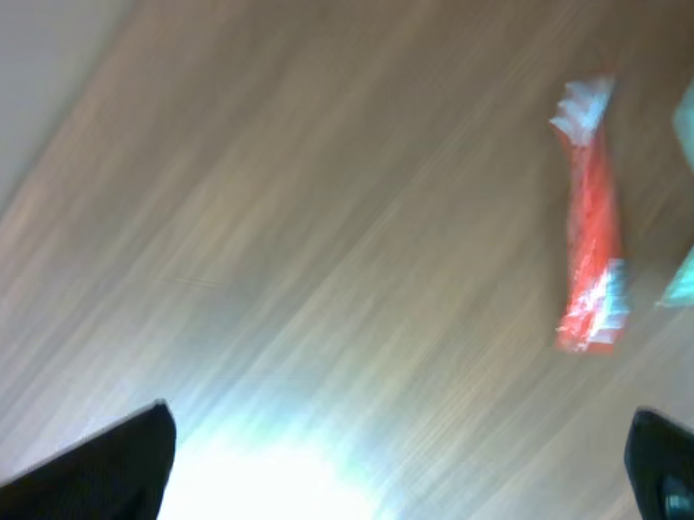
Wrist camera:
1. What is the depth gap between the gripper fingertips and the red stick pack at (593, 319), along the approach direction only?
(a) 58.3 cm
(b) 37.9 cm
(c) 16.0 cm
(d) 24.6 cm
c
2. The red stick pack, relative to the gripper: left side or right side?
(a) right
(b) left
a
